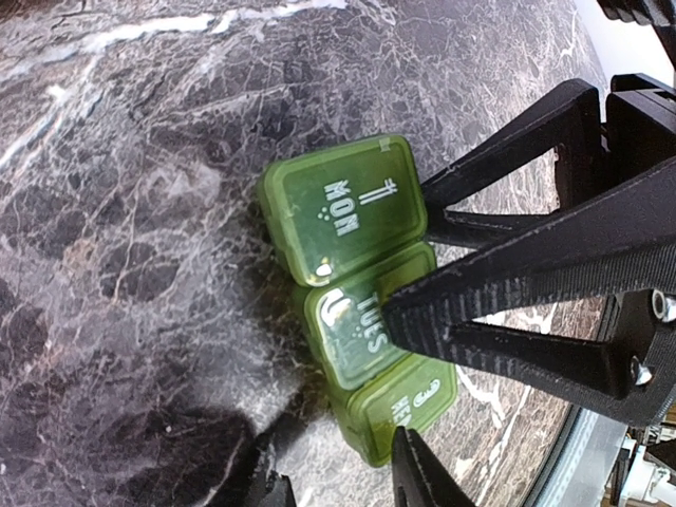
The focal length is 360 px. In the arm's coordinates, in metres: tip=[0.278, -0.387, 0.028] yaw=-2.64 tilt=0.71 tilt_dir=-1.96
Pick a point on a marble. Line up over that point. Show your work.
Marble: at (153, 351)
Spot straight below the gripper: (337, 447)
Gap right in the picture ≈ -0.044 m
Gap up in the picture ≈ 0.031 m
Picture right, in the arm's axes = (cos(yaw), sin(yaw)) = (cos(-2.64), sin(-2.64)) = (-0.877, -0.481)
Picture up, in the arm's axes = (-sin(yaw), cos(yaw)) = (0.481, -0.877)
Move = gap right · picture right + gap up · picture up = -0.044 · (-0.877, -0.481) + 0.031 · (0.481, -0.877) = (0.053, -0.006) m
Target = tip + move = (0.278, -0.387) + (0.053, -0.006) = (0.331, -0.393) m
Distance to move = √(0.053² + (-0.006)²) = 0.053 m
Lined up to begin with (within 0.02 m)? 0.053 ≥ 0.02, so no
